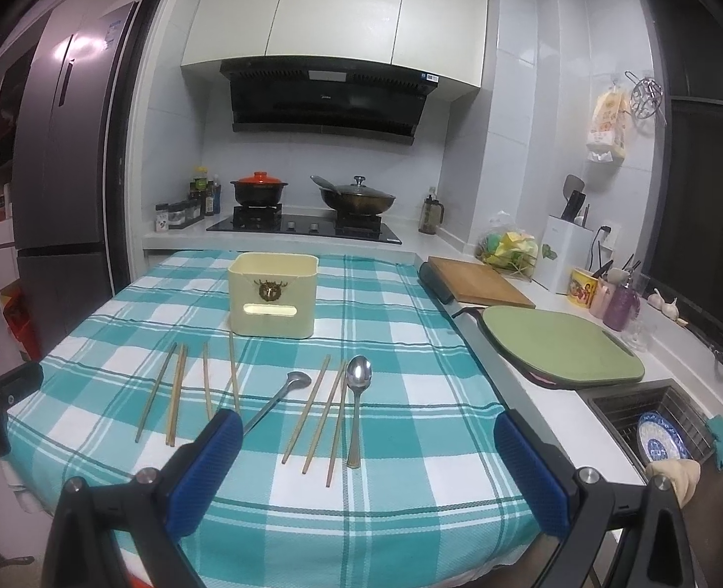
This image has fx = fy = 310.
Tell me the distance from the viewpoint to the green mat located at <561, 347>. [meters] 0.485 m
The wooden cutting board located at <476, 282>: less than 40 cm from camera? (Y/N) N
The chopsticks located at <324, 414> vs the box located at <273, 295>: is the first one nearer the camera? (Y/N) Y
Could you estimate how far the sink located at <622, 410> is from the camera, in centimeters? 33.3 cm
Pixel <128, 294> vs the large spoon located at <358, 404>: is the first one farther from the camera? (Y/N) Y
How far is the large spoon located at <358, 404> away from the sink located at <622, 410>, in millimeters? 440 mm
